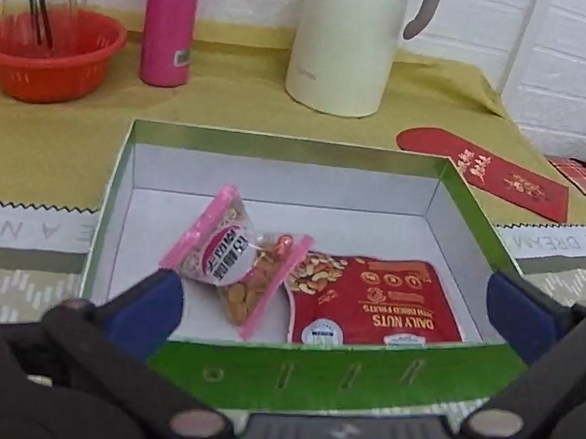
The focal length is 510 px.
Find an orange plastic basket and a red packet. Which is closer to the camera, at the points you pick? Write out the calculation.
Orange plastic basket: pixel (39, 80), depth: about 45.4 cm
Red packet: pixel (483, 170), depth: about 60.1 cm
Comparison: 45.4 < 60.1
Closer to the camera: orange plastic basket
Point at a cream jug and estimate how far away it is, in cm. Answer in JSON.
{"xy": [350, 31], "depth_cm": 58.9}
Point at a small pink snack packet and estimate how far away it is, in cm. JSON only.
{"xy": [221, 253], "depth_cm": 31.3}
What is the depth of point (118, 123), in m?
0.48
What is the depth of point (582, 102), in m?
0.90
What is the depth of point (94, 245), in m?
0.25
